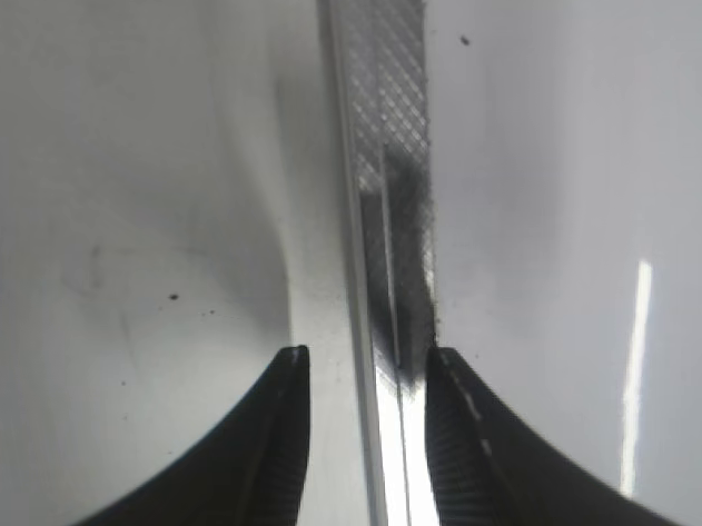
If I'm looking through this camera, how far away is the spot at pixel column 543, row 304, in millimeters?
approximately 129 mm
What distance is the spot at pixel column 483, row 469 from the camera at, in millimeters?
approximately 75 mm
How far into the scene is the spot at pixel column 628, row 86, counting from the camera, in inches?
approximately 4.5 in
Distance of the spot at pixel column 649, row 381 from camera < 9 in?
yep
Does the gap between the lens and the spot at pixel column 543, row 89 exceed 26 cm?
nope
